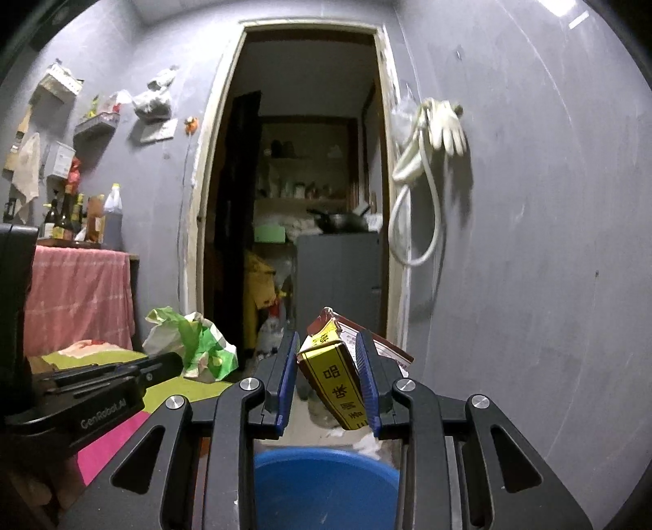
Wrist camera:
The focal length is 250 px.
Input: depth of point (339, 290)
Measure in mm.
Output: Approximately 1169 mm.
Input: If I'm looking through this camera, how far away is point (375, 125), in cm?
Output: Depth: 156.5 cm.
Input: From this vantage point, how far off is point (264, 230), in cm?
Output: The camera is 191.6 cm from point (264, 230).
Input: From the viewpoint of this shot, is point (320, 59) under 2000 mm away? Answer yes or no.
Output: Yes
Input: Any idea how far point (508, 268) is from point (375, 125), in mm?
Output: Approximately 1542 mm.
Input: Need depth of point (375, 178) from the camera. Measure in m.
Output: 1.679 m from the camera.
